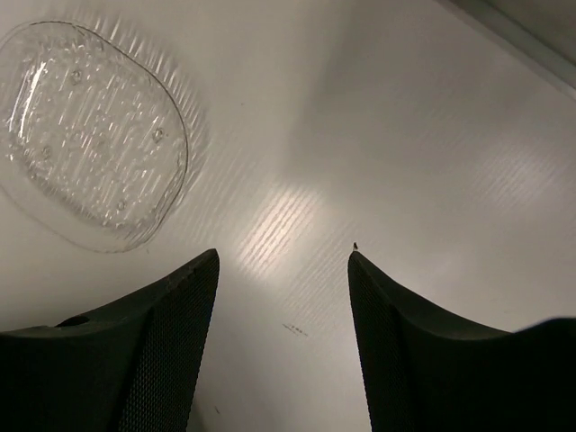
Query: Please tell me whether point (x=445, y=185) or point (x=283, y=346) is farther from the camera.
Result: point (x=283, y=346)
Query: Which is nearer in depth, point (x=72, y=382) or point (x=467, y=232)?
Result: point (x=72, y=382)
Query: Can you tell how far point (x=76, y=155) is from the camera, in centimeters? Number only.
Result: 24.7
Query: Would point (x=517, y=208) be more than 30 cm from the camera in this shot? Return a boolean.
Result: false
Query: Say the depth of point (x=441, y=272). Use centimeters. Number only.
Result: 24.0
